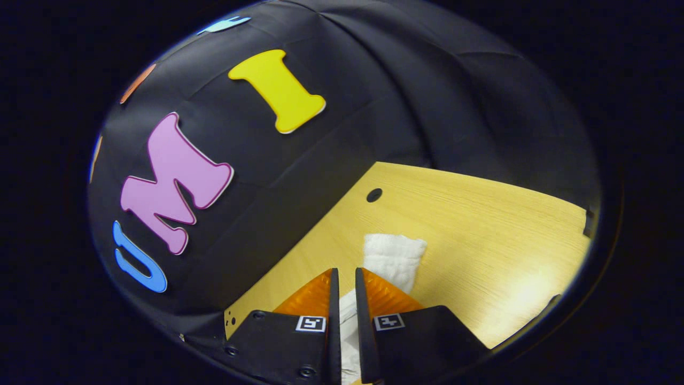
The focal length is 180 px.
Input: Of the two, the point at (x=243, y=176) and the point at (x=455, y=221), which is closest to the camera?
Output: point at (x=455, y=221)
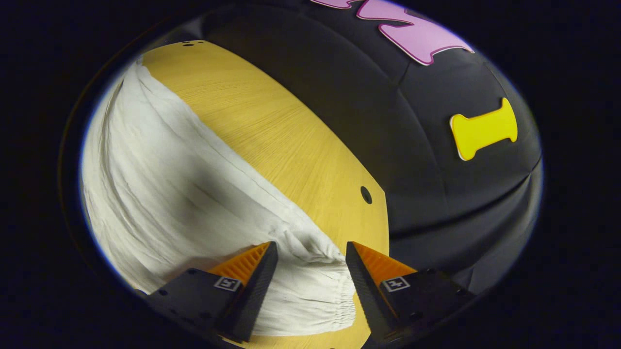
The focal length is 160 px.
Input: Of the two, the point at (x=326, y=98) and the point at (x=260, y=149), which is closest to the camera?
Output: point at (x=260, y=149)
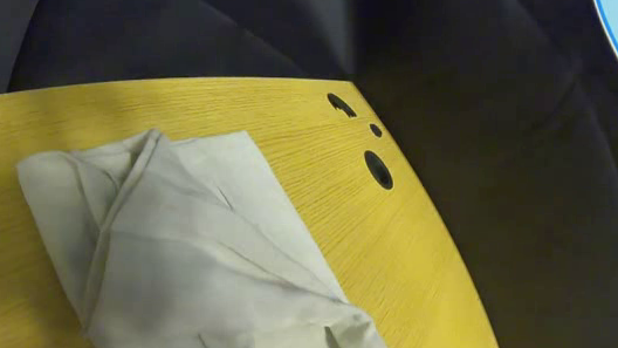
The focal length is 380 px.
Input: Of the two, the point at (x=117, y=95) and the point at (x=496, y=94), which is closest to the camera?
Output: point at (x=117, y=95)
